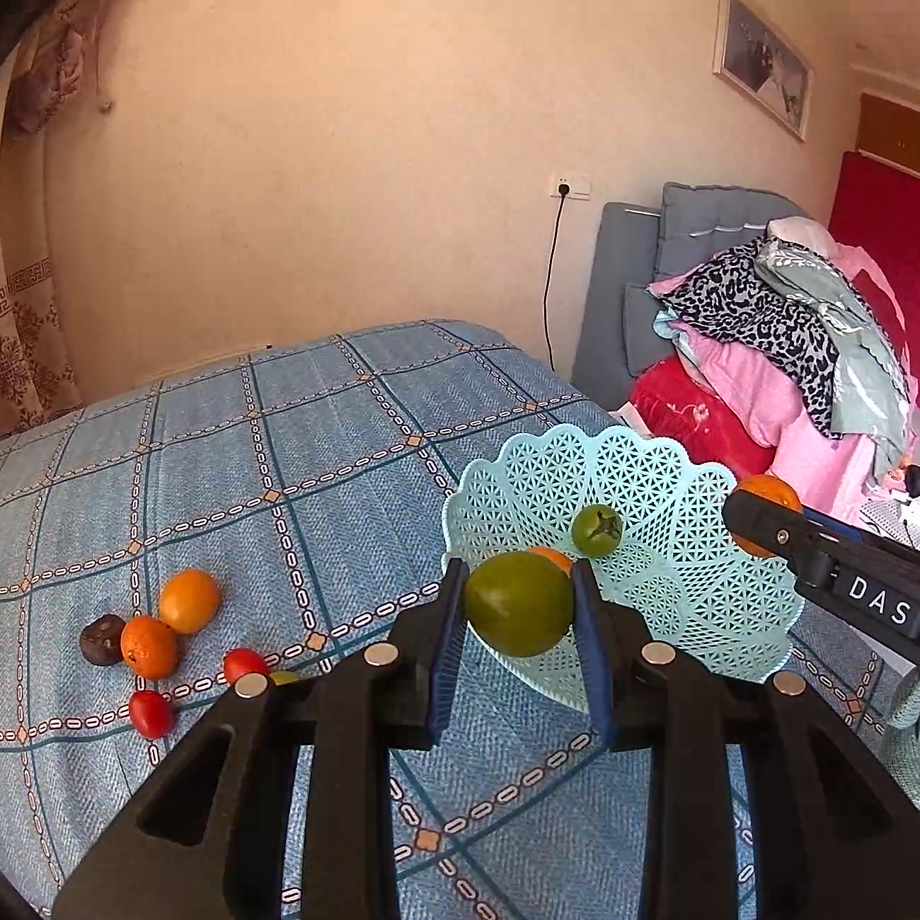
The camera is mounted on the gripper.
### With one ping from a sonar on the camera, would it pick up the echo off the small green tomato at 595,530 before the one off the green fruit at 517,603?
No

### Suppose a depth-based mist overlay is applied to the picture. Which of the small green tomato at 595,530 or the green fruit at 517,603 would be hidden more by the mist?
The small green tomato

